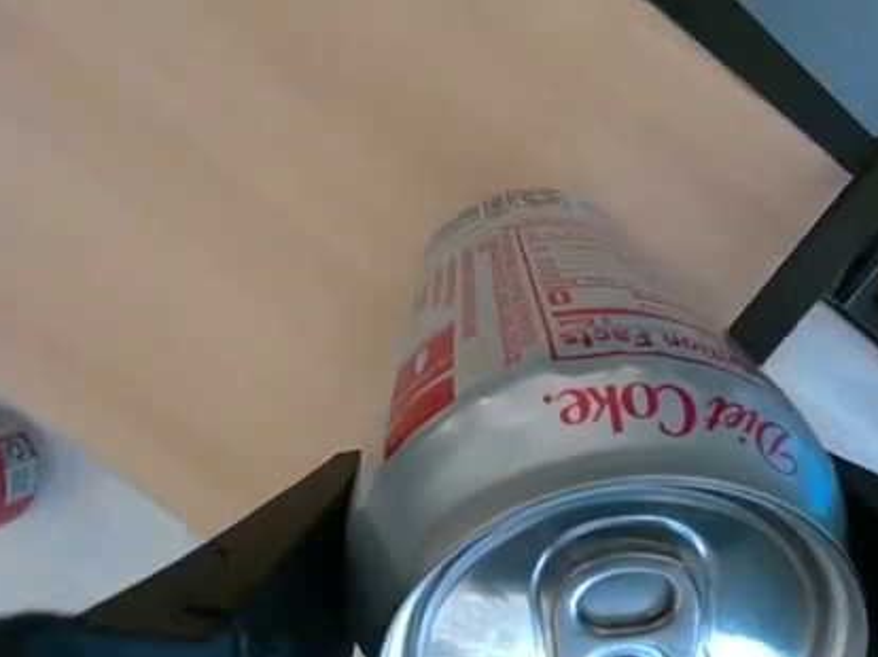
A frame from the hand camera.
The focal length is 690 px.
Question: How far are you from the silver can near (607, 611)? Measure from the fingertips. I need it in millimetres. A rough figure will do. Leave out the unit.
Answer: 34

